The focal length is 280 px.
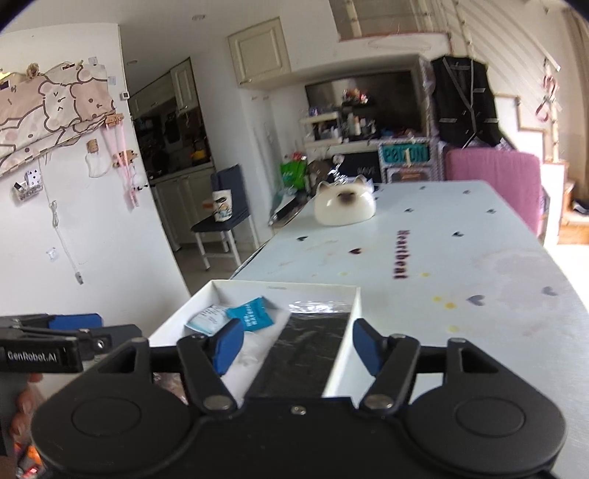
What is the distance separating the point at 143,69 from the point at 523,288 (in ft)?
9.211

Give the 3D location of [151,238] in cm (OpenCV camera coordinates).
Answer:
(-79.2, -9.0, 131.3)

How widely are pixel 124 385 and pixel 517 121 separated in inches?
87.52

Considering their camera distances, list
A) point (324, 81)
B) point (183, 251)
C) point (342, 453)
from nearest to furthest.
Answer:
point (342, 453) → point (324, 81) → point (183, 251)

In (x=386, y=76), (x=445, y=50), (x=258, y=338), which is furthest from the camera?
(x=386, y=76)

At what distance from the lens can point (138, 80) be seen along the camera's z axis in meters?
1.928

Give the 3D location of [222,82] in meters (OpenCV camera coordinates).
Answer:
(-0.640, -1.435, 1.884)

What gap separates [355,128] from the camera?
6.150 feet

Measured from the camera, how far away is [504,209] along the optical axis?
633 millimetres

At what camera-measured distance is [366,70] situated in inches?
73.66

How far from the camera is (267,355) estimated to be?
0.347 meters

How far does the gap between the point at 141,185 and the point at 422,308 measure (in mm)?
1371

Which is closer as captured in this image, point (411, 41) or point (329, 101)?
point (411, 41)

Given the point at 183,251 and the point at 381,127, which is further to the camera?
the point at 183,251

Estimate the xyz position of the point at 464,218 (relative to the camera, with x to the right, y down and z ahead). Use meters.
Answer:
(0.437, -0.098, 0.629)

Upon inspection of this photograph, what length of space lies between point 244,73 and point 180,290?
168.7 cm

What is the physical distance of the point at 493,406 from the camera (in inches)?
1.91

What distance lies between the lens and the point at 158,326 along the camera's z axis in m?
1.328

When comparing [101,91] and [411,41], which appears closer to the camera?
[101,91]

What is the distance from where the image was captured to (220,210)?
6.541 ft

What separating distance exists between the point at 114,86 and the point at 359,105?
169.0cm

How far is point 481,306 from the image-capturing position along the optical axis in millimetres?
344

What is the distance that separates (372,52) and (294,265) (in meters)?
1.709
